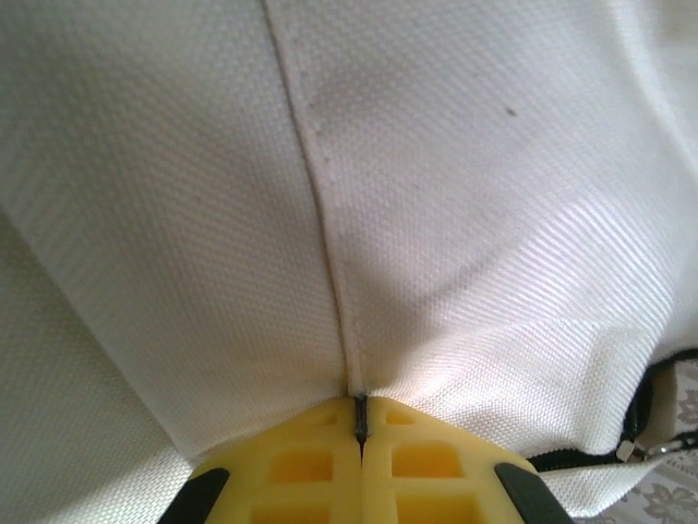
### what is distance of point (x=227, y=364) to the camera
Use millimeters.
80

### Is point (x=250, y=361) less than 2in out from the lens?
No

